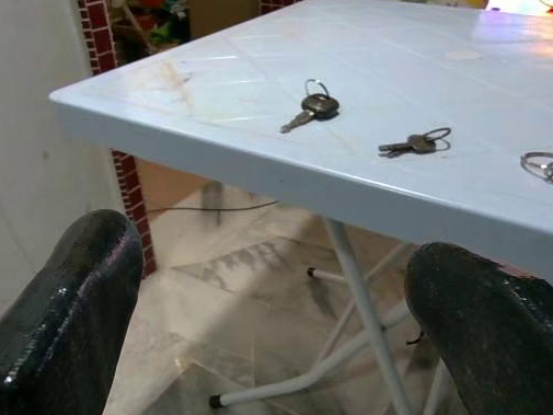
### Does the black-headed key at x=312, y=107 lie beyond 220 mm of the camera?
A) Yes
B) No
A

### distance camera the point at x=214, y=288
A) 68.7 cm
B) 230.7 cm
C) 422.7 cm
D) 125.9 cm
D

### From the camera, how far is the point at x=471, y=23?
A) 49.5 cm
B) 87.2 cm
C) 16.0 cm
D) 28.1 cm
B

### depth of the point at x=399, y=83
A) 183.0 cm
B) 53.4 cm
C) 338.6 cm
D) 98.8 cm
B

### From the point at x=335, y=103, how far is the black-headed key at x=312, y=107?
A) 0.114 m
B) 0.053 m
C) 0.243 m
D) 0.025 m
D

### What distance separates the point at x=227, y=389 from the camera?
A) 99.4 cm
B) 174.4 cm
A

